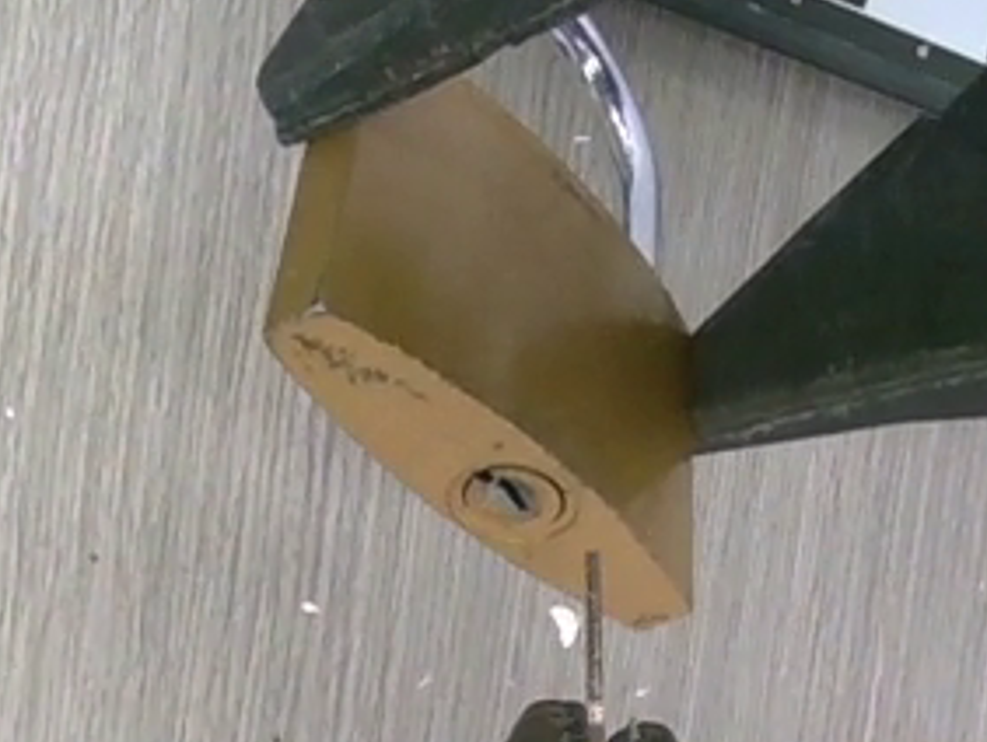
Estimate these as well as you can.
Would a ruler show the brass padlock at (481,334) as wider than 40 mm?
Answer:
Yes
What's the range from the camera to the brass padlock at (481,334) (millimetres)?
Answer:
170
